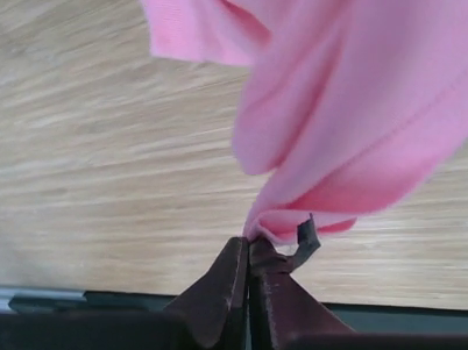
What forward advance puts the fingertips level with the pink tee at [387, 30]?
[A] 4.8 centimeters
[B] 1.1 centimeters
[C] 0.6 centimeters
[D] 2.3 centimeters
[A]
